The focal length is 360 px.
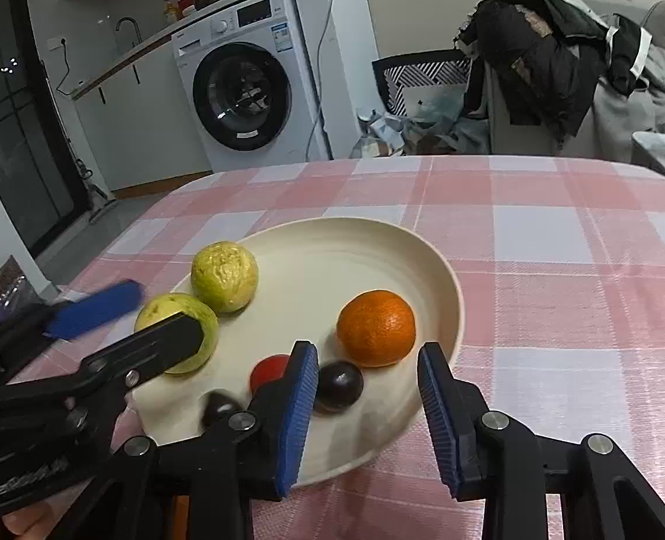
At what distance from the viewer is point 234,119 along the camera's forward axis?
1.421 metres

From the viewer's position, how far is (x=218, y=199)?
44.4cm

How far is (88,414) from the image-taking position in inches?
3.36

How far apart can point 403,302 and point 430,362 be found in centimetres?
7.7

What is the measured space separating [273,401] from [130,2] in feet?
9.459

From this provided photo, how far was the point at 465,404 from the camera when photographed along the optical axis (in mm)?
83

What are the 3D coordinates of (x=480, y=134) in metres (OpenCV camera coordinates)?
(0.652, -0.607, 1.414)

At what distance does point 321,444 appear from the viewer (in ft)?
0.491

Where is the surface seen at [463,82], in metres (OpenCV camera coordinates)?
(0.634, -0.933, 1.511)

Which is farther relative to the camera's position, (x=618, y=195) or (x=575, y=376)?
(x=618, y=195)

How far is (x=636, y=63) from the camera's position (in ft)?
2.251

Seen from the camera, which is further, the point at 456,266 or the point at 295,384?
the point at 456,266

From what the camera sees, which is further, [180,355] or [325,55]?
[325,55]

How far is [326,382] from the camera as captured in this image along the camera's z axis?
151 mm

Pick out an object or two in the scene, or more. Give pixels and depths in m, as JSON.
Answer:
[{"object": "cream plate", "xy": [350, 243], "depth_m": 0.269}, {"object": "washing machine", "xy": [246, 80], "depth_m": 1.335}, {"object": "red tomato", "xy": [270, 369], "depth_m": 0.171}]

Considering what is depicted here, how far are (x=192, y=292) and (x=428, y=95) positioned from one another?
5.749 feet

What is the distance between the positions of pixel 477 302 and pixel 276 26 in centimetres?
136.9

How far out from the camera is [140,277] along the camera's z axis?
0.336 m
